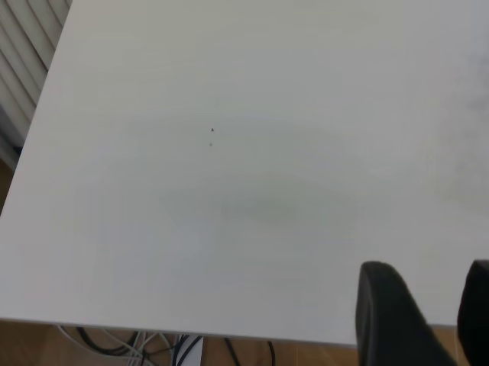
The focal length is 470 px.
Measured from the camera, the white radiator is 0.935 m away.
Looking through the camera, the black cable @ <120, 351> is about 1.019 m away.
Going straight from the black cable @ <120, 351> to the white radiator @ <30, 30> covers 0.690 m.
